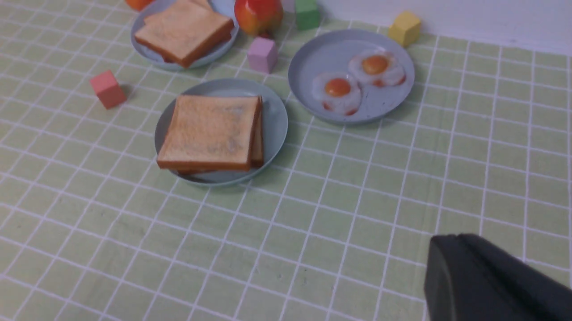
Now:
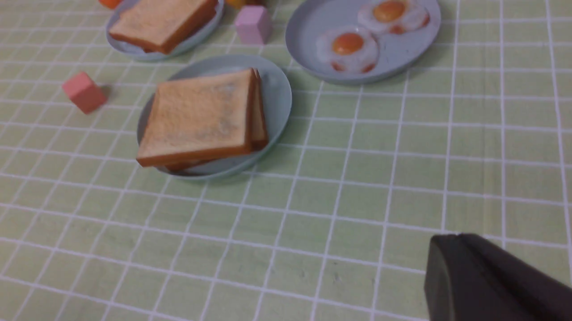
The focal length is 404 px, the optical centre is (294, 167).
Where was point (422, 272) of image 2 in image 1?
[369, 284]
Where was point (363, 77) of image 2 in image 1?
[346, 120]
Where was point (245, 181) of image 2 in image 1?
[241, 192]
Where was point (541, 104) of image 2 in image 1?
[476, 167]
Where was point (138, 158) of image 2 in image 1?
[158, 161]
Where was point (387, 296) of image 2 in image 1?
[340, 296]
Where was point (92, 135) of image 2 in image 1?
[112, 132]
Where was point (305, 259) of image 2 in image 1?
[282, 261]
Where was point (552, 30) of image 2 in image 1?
[495, 110]
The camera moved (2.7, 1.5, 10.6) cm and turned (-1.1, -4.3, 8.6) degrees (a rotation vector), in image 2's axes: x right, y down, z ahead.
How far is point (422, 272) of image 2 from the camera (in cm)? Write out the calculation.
Match in image 1: (369, 284)
Lens distortion: small
Corrected for the turn = (369, 284) rotated by (1.1, 4.3, -8.6) degrees = (417, 263)
Disparity in y = 263 − 272 = -9 px, too small to triangulate
Depth ≈ 33.9 cm
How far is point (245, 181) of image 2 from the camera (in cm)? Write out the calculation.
Match in image 1: (241, 192)
Lens distortion: small
Corrected for the turn = (241, 192) rotated by (1.1, 4.3, -8.6) degrees = (275, 189)
Disparity in x = 275 − 245 = 30 px
Pixels from centre = 275 − 294 = -19 px
Depth = (focal length × move right − pixels from centre × move ahead) / disparity = (404 × 2.7 − (-19) × 10.6) / 30 = (1090.8 − (-201.4)) / 30 = 1292.2 / 30 = 43.1 cm
